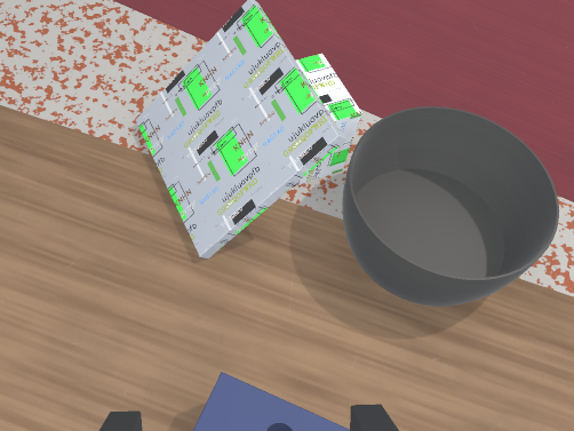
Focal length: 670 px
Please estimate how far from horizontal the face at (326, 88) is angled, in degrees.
0
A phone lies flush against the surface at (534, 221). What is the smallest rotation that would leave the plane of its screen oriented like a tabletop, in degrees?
82
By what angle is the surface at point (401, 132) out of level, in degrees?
84
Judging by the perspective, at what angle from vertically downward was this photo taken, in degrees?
35
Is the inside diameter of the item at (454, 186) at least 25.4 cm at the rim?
no
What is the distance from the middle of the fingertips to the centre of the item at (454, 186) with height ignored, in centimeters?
23.6
